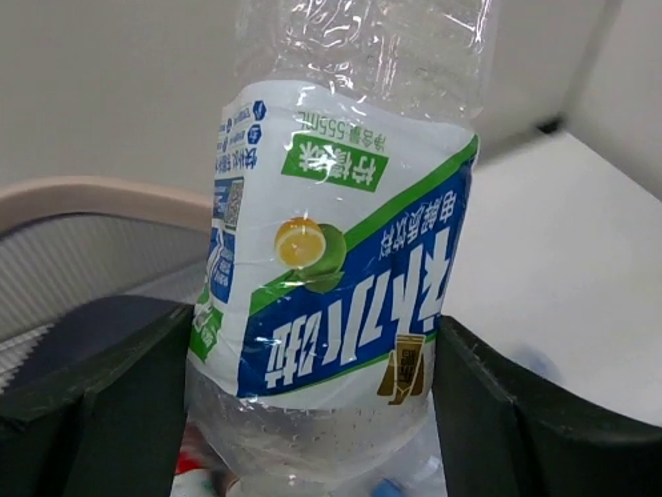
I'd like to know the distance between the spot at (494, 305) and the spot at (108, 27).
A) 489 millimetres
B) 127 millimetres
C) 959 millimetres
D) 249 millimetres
A
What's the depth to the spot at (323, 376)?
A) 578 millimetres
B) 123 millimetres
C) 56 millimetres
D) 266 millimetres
B
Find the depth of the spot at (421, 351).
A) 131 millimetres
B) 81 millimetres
A
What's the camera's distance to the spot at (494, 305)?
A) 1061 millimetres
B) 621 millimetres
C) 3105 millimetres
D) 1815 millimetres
B
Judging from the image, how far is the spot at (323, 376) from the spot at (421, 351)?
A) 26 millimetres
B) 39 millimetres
A
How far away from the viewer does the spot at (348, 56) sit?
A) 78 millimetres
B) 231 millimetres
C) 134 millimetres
C
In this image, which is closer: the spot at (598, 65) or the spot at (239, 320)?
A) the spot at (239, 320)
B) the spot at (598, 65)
A
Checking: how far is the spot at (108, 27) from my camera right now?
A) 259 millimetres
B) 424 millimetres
B
